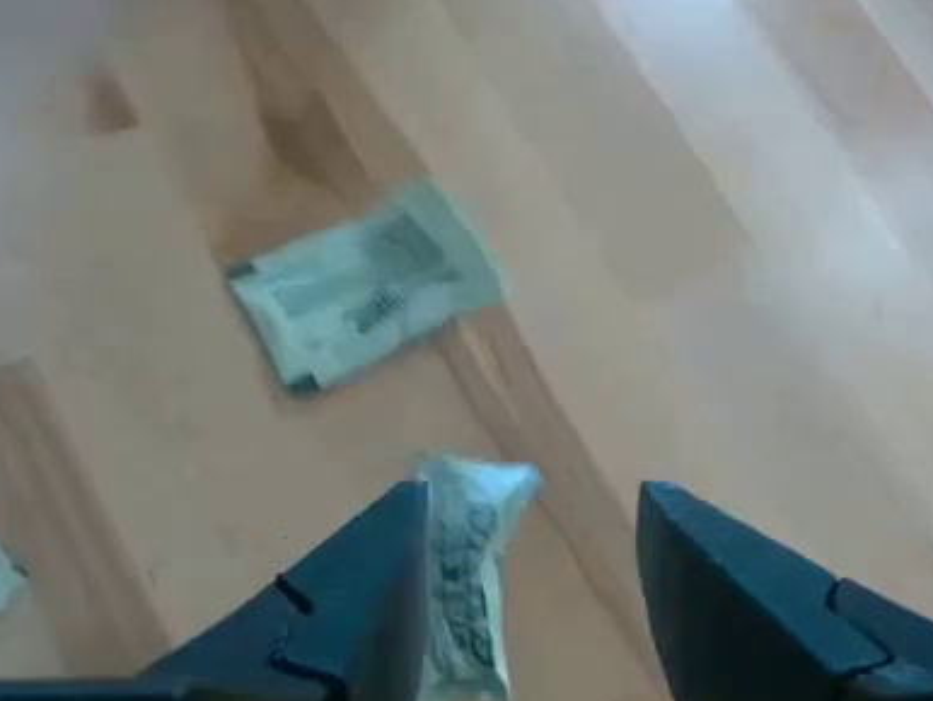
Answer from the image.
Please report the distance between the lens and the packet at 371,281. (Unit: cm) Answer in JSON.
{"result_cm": 18.9}
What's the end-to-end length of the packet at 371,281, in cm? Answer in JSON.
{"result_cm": 5.8}
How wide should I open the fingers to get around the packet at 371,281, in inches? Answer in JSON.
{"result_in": 1.3}
